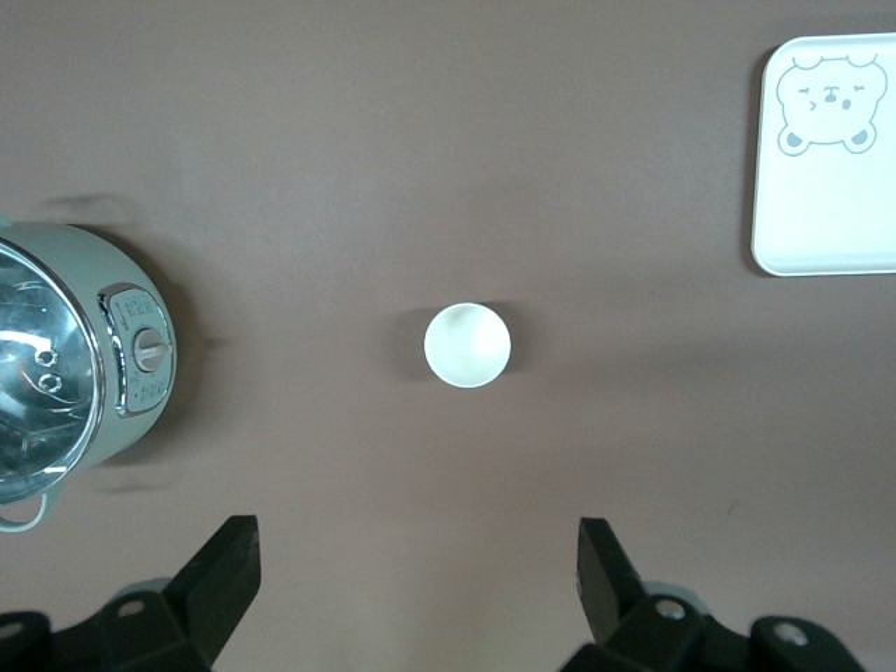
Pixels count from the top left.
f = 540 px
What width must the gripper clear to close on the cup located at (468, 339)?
About 7.8 centimeters
